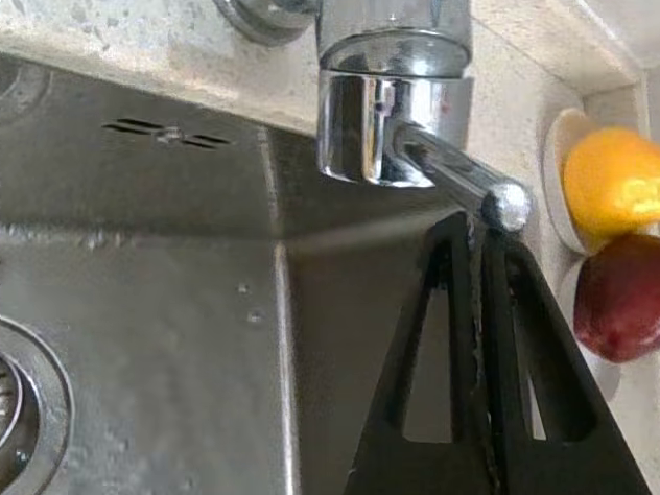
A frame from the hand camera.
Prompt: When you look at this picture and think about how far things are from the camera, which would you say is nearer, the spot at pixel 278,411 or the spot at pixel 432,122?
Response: spot at pixel 432,122

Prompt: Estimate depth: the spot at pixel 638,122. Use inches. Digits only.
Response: 20.4

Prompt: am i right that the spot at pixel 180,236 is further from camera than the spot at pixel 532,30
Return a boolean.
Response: true

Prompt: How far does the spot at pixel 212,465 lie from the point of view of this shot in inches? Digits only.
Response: 19.5

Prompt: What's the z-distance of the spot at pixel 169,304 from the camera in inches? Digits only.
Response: 19.0

